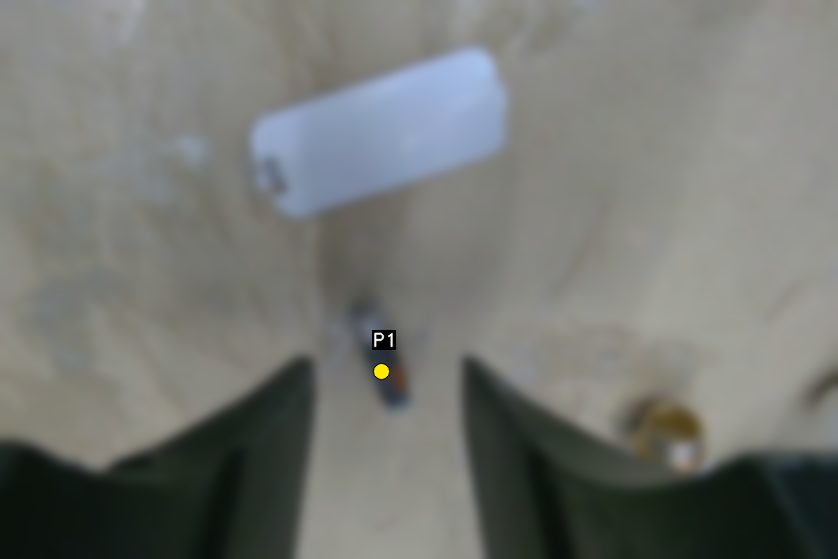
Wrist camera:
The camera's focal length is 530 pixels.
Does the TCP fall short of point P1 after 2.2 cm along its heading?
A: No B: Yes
A
